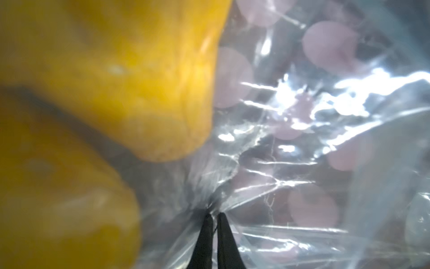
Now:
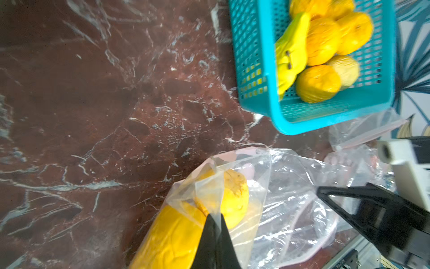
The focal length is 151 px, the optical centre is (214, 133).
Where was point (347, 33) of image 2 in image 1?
out of view
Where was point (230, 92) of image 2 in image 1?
out of view
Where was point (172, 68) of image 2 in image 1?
out of view
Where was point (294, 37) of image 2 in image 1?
out of view
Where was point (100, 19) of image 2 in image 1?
out of view
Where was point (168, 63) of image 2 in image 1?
out of view
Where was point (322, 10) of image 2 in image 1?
out of view
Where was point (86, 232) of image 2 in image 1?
out of view
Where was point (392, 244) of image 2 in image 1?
moved
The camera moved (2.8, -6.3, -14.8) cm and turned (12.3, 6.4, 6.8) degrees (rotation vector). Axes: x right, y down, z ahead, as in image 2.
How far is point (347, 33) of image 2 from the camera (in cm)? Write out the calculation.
Same point in image 1: out of view, so can't triangulate
Estimated depth ≈ 27.7 cm
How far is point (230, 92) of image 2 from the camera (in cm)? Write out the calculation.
Same point in image 1: out of view, so can't triangulate
Estimated depth ≈ 25.4 cm
